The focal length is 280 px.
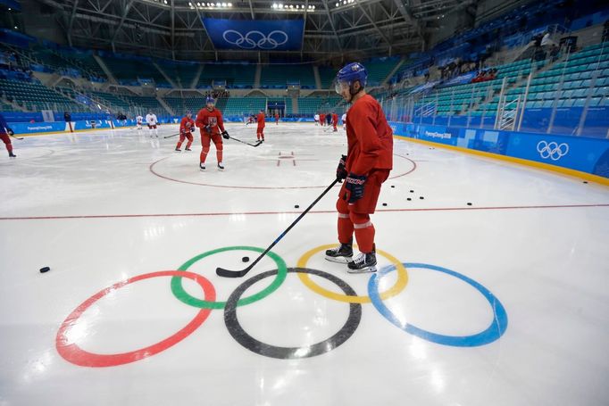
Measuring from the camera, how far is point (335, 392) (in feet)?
4.66

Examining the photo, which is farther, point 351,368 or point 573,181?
point 573,181

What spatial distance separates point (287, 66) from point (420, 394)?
159 feet

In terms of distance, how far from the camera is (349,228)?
2764 millimetres

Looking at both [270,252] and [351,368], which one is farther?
[270,252]

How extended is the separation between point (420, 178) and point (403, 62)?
3643cm

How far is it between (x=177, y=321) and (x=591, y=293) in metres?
3.22

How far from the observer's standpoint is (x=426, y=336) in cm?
178

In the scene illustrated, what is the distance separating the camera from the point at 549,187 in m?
5.57

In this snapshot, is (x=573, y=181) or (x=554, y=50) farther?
(x=554, y=50)

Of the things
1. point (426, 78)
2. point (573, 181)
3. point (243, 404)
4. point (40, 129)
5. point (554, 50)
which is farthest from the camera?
point (426, 78)

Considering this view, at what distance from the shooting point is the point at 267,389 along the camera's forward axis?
4.69 ft

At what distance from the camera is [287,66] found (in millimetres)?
44250

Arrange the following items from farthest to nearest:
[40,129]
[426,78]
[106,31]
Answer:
1. [106,31]
2. [426,78]
3. [40,129]

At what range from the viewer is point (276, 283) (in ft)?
7.75

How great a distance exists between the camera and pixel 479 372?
1.53 meters

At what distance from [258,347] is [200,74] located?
48.0 meters

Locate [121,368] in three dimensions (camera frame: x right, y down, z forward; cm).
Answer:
(-101, 92, 155)

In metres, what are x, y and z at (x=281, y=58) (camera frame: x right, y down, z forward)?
(-3.61, -22.97, 44.28)

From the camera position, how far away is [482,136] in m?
9.70

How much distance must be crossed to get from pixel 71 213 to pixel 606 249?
6.69 metres

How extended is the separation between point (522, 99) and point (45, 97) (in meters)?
32.0

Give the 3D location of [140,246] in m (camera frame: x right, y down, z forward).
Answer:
(-1.76, 0.47, 2.99)
